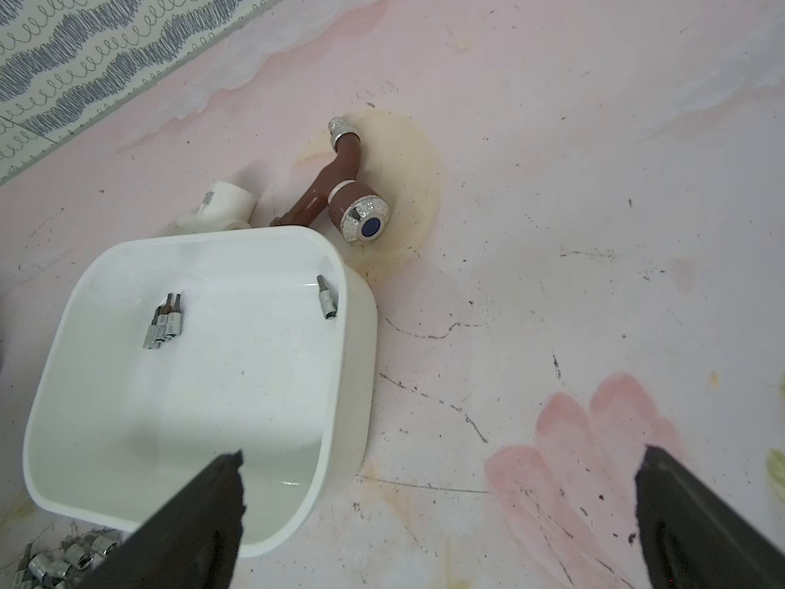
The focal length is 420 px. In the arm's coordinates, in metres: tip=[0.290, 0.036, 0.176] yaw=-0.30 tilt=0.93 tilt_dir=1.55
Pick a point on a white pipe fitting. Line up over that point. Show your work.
White pipe fitting: pixel (225, 205)
Where the gripper would land: (536, 449)
Offset right in the picture ≈ -0.227 m
Offset up in the picture ≈ 0.162 m
Picture right, in the arm's axes = (cos(yaw), sin(yaw)) = (cos(-0.30), sin(-0.30)) = (0.955, -0.296)
Picture up, in the arm's axes = (-sin(yaw), cos(yaw)) = (0.296, 0.955)
Move = offset right · picture right + offset up · picture up = -0.227 · (0.955, -0.296) + 0.162 · (0.296, 0.955) = (-0.169, 0.222) m
Goal = tip + move = (0.290, 0.036) + (-0.169, 0.222) = (0.121, 0.258) m
Length of the move = √((-0.169)² + 0.222²) = 0.279 m
Lined up before the move (within 0.02 m)? 0.279 ≥ 0.02, so no
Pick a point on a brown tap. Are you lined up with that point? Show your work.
Brown tap: pixel (348, 179)
Where the gripper would land: (536, 449)
Offset right in the picture ≈ -0.122 m
Offset up in the picture ≈ 0.172 m
Picture right, in the arm's axes = (cos(yaw), sin(yaw)) = (cos(-0.30), sin(-0.30)) = (0.955, -0.296)
Picture up, in the arm's axes = (-sin(yaw), cos(yaw)) = (0.296, 0.955)
Move = offset right · picture right + offset up · picture up = -0.122 · (0.955, -0.296) + 0.172 · (0.296, 0.955) = (-0.066, 0.200) m
Goal = tip + move = (0.290, 0.036) + (-0.066, 0.200) = (0.224, 0.236) m
Length of the move = √((-0.066)² + 0.200²) = 0.211 m
Lined up (within 0.02 m)? 0.211 ≥ 0.02, so no
